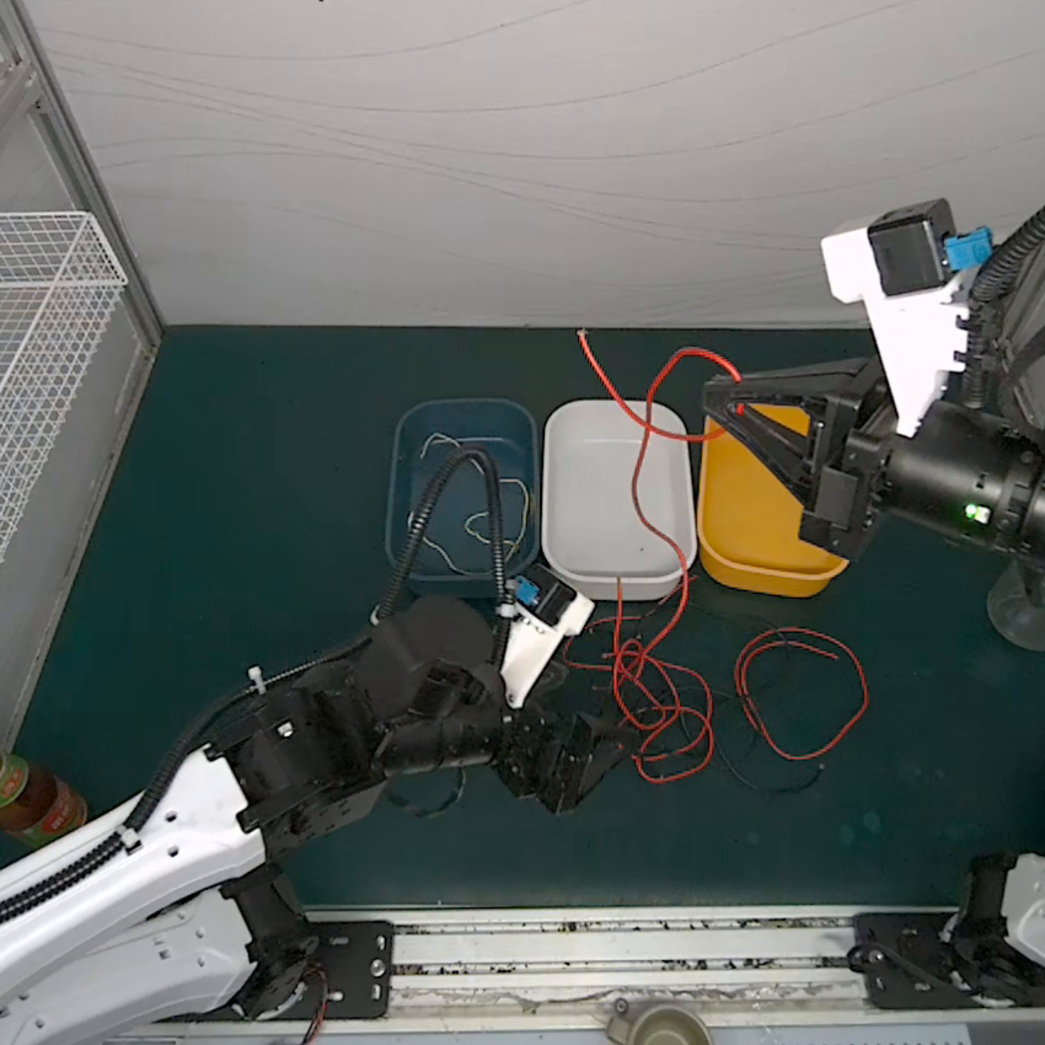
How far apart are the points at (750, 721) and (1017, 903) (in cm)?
28.8
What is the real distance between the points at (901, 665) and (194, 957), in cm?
69.0
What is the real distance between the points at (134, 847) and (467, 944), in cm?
39.8
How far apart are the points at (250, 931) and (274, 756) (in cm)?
21.0
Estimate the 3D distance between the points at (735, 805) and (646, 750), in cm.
9.8
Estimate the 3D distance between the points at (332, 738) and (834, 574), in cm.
56.9
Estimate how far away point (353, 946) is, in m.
0.76
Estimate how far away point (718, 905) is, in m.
0.78
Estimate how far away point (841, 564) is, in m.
0.93
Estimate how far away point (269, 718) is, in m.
0.54
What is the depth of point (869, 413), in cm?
39.3
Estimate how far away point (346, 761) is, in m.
0.53
